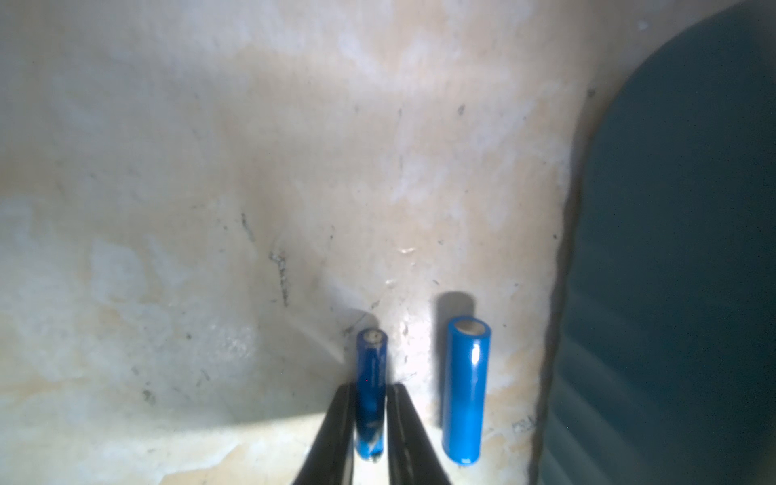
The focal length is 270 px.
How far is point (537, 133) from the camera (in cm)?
8.6
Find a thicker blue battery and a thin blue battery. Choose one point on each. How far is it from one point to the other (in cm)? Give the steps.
Thicker blue battery: pixel (464, 390), depth ~ 9.0 cm
Thin blue battery: pixel (371, 365), depth ~ 8.3 cm
Difference across the image ~ 3.2 cm
Depth difference = 9.0 - 8.3 = 0.7 cm
Distance = sqrt(difference across the image**2 + depth difference**2) = sqrt(3.2**2 + 0.7**2) = 3.3 cm
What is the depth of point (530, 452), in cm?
11.9
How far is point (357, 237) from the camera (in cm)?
8.4
